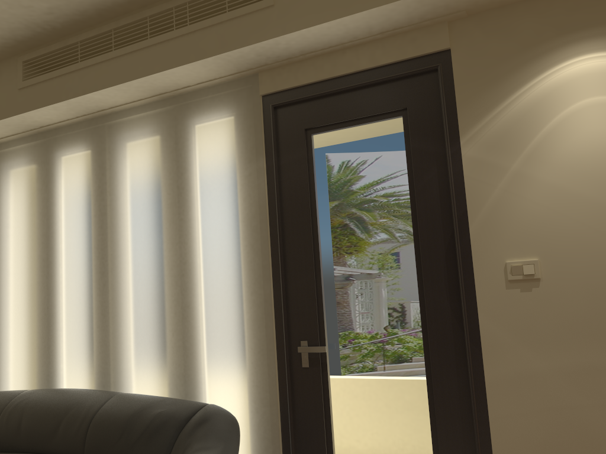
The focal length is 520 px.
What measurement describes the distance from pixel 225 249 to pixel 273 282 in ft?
1.11

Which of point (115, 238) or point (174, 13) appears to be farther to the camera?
point (115, 238)

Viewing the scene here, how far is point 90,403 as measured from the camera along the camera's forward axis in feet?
9.08

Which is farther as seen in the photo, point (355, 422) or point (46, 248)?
point (46, 248)

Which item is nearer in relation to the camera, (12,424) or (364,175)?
(364,175)

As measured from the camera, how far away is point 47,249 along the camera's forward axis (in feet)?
11.4

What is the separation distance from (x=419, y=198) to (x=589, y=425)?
3.80ft

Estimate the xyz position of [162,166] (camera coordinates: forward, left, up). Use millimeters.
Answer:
(3101, 831, 355)

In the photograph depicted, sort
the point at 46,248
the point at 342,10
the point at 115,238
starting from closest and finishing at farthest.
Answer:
1. the point at 342,10
2. the point at 115,238
3. the point at 46,248

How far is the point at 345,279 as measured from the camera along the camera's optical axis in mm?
2624

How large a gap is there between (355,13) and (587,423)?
196 centimetres

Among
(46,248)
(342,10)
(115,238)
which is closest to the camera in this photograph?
(342,10)

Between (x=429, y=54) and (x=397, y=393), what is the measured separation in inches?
63.2

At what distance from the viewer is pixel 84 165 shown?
338 centimetres

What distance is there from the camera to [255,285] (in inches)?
109

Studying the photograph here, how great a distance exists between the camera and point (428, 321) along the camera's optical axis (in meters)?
2.40

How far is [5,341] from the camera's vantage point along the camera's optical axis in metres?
3.58

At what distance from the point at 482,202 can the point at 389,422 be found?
1.11 metres

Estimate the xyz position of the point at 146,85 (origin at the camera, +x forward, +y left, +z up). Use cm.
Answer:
(295, 88, 80)

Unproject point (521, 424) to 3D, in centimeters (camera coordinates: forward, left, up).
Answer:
(218, -91, -82)

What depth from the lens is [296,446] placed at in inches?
104

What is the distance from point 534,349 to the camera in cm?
218

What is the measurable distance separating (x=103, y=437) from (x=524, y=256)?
7.08 feet
